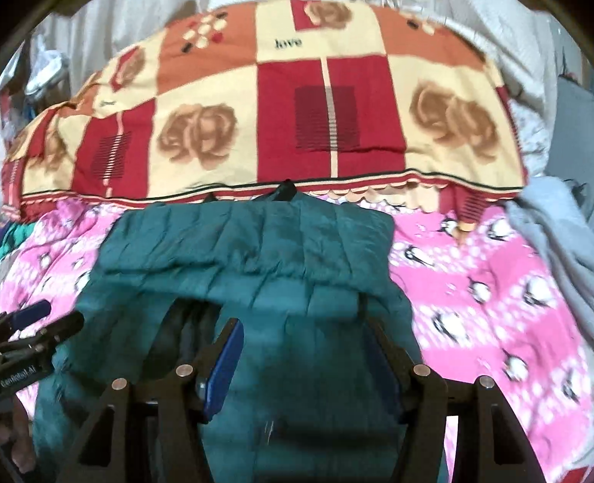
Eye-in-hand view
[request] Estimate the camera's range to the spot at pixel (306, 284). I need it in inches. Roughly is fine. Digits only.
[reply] 9
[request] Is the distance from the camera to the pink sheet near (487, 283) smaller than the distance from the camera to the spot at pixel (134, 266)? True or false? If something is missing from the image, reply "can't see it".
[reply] false
